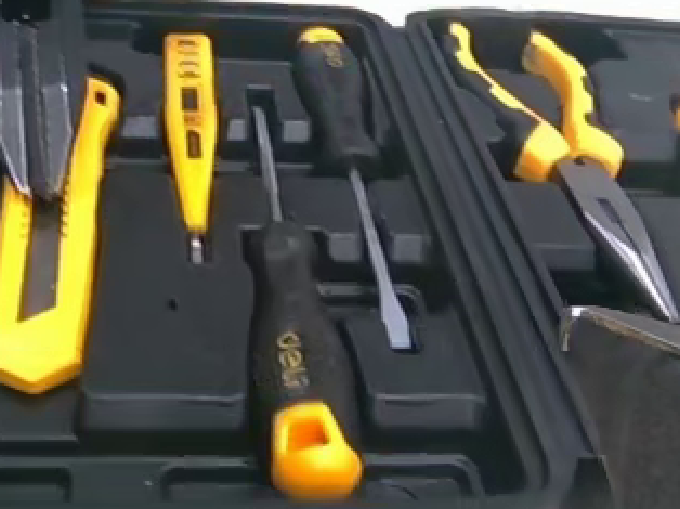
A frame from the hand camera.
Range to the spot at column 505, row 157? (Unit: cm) Roughly 29.9 centimetres
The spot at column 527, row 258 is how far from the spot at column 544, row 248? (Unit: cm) Roughly 1.8 centimetres
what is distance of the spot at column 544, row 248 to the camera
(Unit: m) Roughly 0.262 metres
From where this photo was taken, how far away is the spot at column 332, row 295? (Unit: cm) Roughly 24.1 centimetres
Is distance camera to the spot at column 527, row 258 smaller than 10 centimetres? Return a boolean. False
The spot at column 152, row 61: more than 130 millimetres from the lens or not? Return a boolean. True
